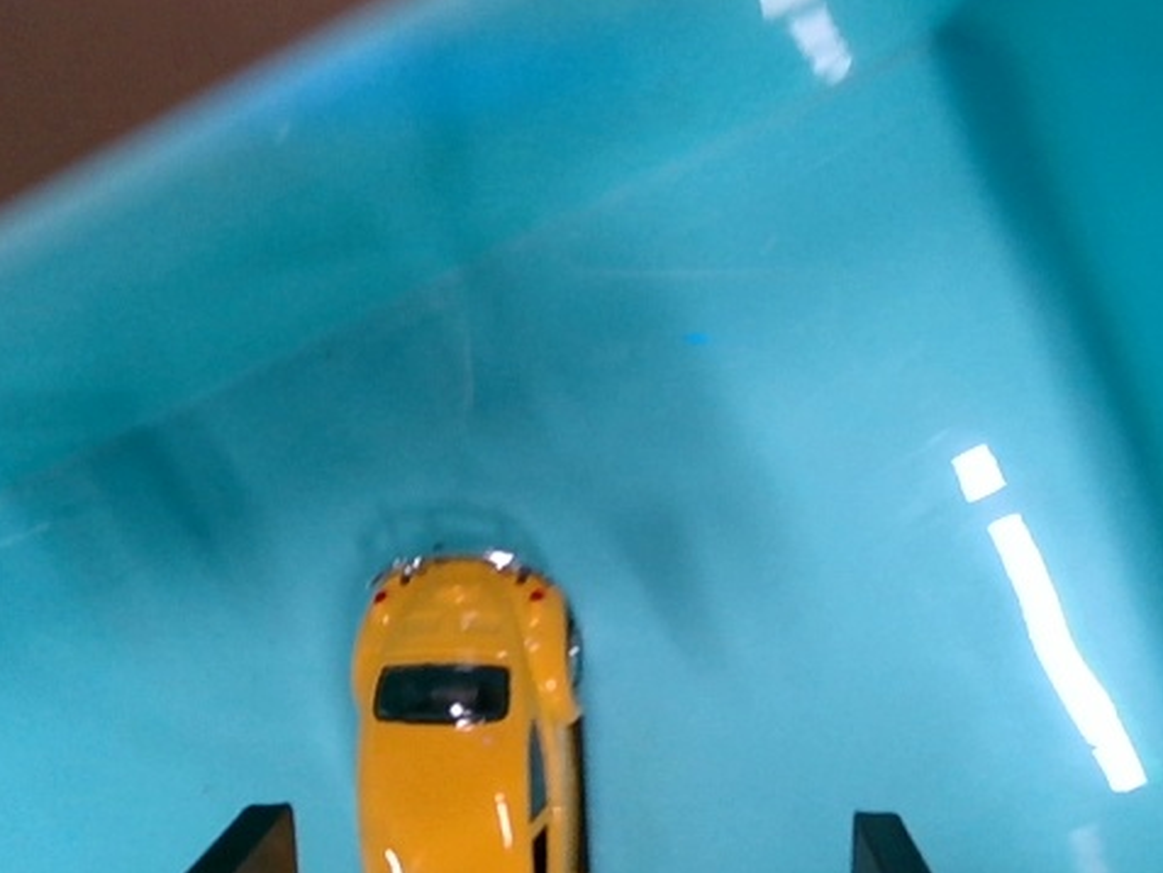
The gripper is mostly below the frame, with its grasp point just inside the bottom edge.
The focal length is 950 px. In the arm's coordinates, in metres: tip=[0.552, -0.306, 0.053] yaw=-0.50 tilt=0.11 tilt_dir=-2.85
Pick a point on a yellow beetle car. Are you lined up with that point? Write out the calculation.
Yellow beetle car: at (469, 791)
Spot straight below the gripper: (612, 707)
Offset right in the picture ≈ -0.024 m
Offset up in the picture ≈ -0.002 m
Picture right, in the arm's axes = (cos(yaw), sin(yaw)) = (cos(-0.50), sin(-0.50)) = (0.878, -0.479)
Picture up, in the arm's axes = (-sin(yaw), cos(yaw)) = (0.479, 0.878)
Move = offset right × picture right + offset up × picture up = -0.024 × (0.878, -0.479) + (-0.002) × (0.479, 0.878) = (-0.022, 0.010) m
Target = tip + move = (0.552, -0.306) + (-0.022, 0.010) = (0.530, -0.296) m
Length of the move = √((-0.022)² + 0.010²) = 0.024 m
Lined up (within 0.02 m)? 0.024 ≥ 0.02, so no
